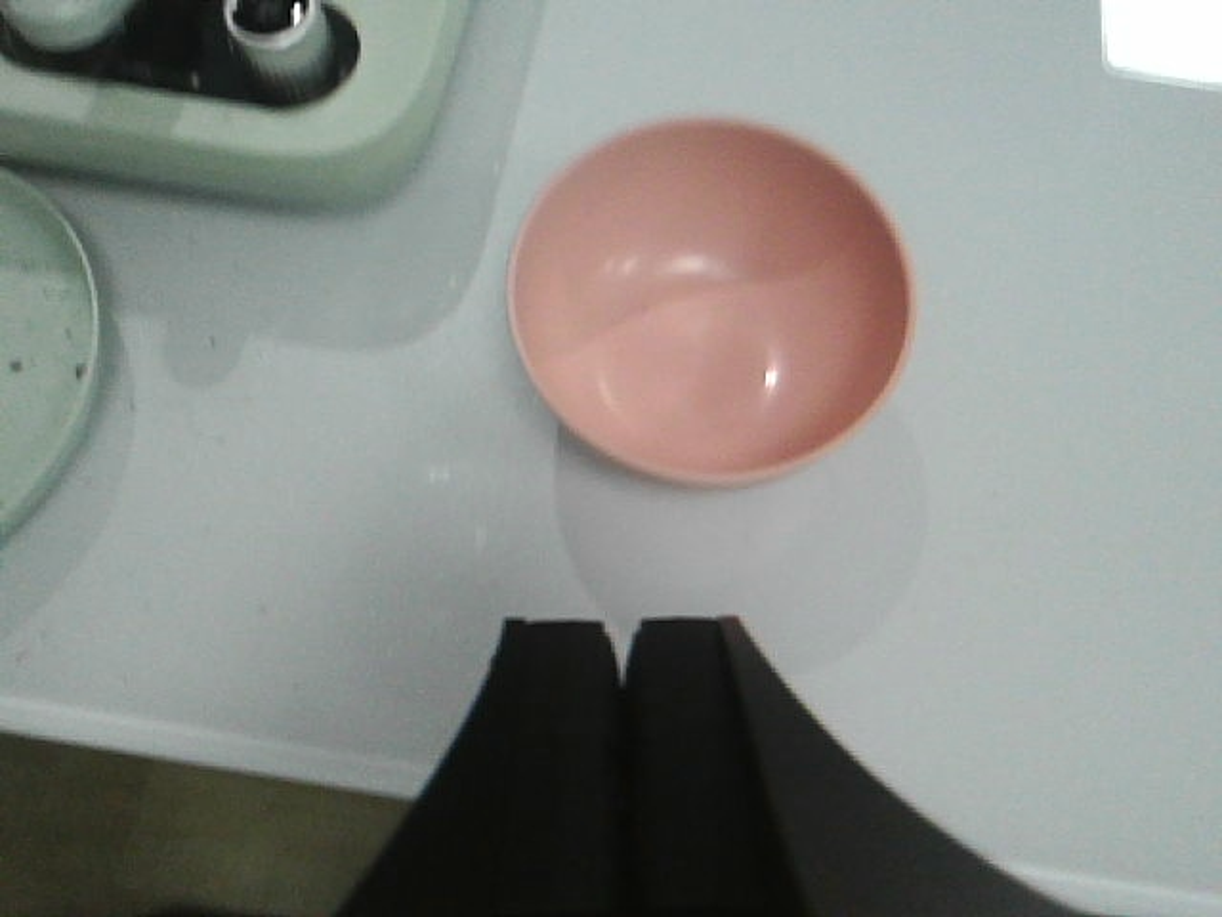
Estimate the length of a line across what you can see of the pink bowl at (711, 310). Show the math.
True span ≈ 12.4 cm
Opposite edges: (606, 144), (813, 456)
Span in pixels = sqrt((813 - 606)^2 + (456 - 144)^2) = 374 px
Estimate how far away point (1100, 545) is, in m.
0.340
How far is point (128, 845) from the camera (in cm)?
101.8
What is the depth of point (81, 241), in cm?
37.6
